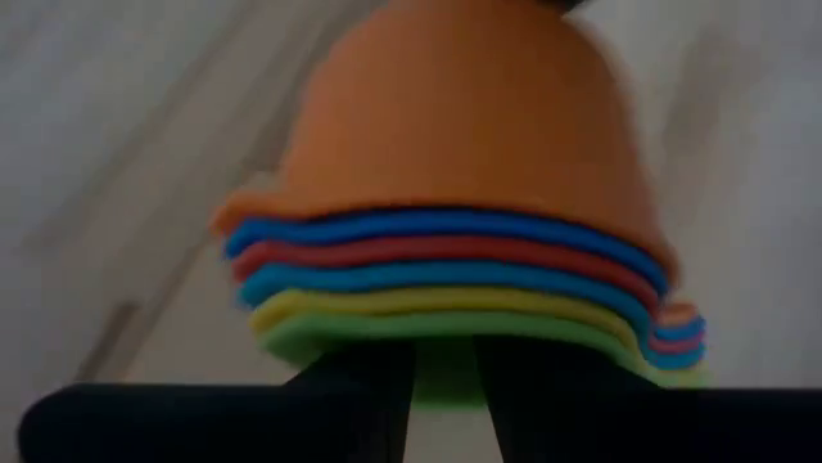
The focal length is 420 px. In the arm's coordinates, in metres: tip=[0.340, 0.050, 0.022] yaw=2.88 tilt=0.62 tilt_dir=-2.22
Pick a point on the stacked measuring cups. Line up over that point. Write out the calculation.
Stacked measuring cups: at (448, 257)
Going straight down, the gripper lands at: (451, 308)
Offset right in the picture ≈ -0.015 m
Offset up in the picture ≈ 0.006 m
Picture right, in the arm's axes = (cos(yaw), sin(yaw)) = (cos(2.88), sin(2.88)) = (-0.966, 0.259)
Picture up, in the arm's axes = (-sin(yaw), cos(yaw)) = (-0.259, -0.966)
Move = offset right * picture right + offset up * picture up = -0.015 * (-0.966, 0.259) + 0.006 * (-0.259, -0.966) = (0.013, -0.010) m
Goal = tip + move = (0.340, 0.050) + (0.013, -0.010) = (0.353, 0.040) m
Length of the move = sqrt(0.013^2 + (-0.010)^2) = 0.016 m
Lined up already (within 0.02 m)? 0.016 < 0.02, so yes
